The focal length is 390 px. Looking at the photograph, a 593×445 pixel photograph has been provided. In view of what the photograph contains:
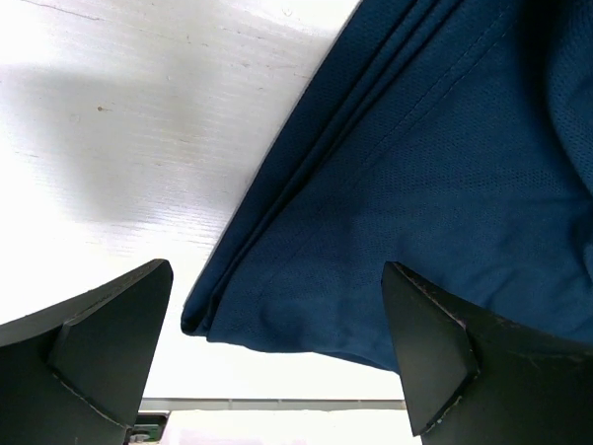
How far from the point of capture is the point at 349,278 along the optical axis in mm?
207

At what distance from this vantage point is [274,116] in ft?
0.441

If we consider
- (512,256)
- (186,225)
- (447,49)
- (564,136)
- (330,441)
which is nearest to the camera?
(447,49)

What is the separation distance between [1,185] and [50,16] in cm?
7.5

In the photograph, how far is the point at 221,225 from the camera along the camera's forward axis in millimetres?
175

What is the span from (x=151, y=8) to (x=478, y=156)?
126 millimetres

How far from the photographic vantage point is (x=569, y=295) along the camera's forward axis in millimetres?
230

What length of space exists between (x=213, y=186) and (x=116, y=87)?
5.1cm

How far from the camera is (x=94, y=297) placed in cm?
10.2

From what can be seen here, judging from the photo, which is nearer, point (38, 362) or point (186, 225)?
point (38, 362)

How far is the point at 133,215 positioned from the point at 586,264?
0.228m

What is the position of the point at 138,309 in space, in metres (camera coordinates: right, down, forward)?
(-0.049, 0.027, 0.118)

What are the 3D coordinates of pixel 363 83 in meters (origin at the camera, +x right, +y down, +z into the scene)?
(0.022, -0.045, 0.125)

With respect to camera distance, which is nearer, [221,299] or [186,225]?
[186,225]

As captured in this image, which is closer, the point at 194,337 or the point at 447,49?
the point at 447,49

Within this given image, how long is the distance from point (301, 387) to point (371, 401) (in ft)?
0.350

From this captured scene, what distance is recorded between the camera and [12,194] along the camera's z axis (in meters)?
0.149

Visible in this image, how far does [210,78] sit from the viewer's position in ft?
0.398

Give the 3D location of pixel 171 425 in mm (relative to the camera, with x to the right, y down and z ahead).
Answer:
(-132, 213, 399)

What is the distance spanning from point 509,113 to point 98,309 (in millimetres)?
148

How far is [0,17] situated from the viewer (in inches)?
4.00

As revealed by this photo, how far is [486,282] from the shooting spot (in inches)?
8.56

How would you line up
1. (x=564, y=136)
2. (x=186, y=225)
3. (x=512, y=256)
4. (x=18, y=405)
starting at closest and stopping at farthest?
(x=18, y=405)
(x=564, y=136)
(x=186, y=225)
(x=512, y=256)
